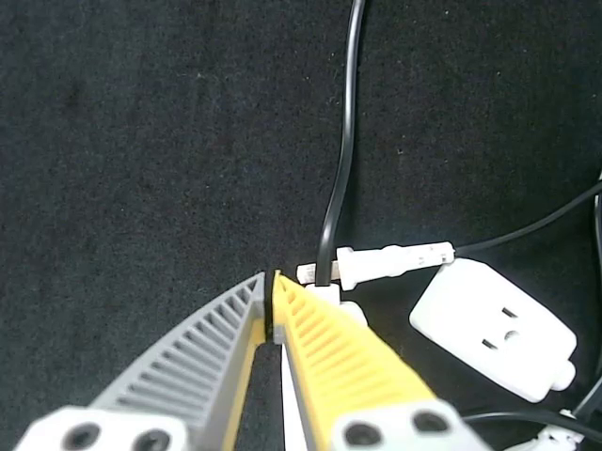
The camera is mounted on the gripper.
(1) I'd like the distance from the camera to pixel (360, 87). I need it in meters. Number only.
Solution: 0.164
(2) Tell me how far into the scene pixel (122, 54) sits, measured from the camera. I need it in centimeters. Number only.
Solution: 16.8
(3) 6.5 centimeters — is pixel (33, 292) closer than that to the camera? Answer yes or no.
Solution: No
